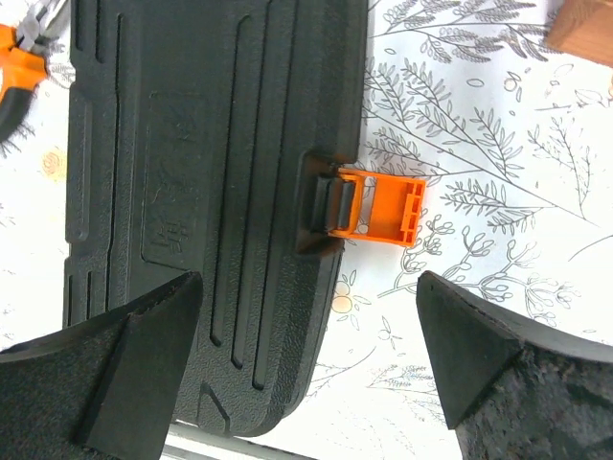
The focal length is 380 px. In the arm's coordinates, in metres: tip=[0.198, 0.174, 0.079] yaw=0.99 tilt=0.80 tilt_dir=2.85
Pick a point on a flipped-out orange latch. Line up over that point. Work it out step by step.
Flipped-out orange latch: at (398, 195)
Where the gripper would land: (316, 274)
Offset right in the image ≈ 0.030 m
Offset up in the image ≈ 0.033 m
Image right, in the arm's axes = (cos(yaw), sin(yaw)) = (cos(0.99), sin(0.99)) = (0.549, 0.836)
Image up, in the arm's axes = (-sin(yaw), cos(yaw)) = (-0.836, 0.549)
Move = offset right × image right + offset up × image up = 0.030 × (0.549, 0.836) + 0.033 × (-0.836, 0.549) = (-0.011, 0.043) m
Target = tip + move = (0.198, 0.174) + (-0.011, 0.043) = (0.187, 0.217) m
Distance to move = √((-0.011)² + 0.043²) = 0.044 m
Lined up already (within 0.02 m)? 0.044 ≥ 0.02, so no
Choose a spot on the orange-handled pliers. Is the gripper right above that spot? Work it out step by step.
Orange-handled pliers: at (24, 43)
Where the gripper would land: (316, 274)
Offset right in the image ≈ -0.215 m
Offset up in the image ≈ 0.134 m
Image right, in the arm's axes = (cos(yaw), sin(yaw)) = (cos(0.99), sin(0.99)) = (0.549, 0.836)
Image up, in the arm's axes = (-sin(yaw), cos(yaw)) = (-0.836, 0.549)
Move = offset right × image right + offset up × image up = -0.215 × (0.549, 0.836) + 0.134 × (-0.836, 0.549) = (-0.230, -0.106) m
Target = tip + move = (0.198, 0.174) + (-0.230, -0.106) = (-0.032, 0.068) m
Distance to move = √((-0.230)² + (-0.106)²) = 0.253 m
Lined up (within 0.02 m)? 0.253 ≥ 0.02, so no
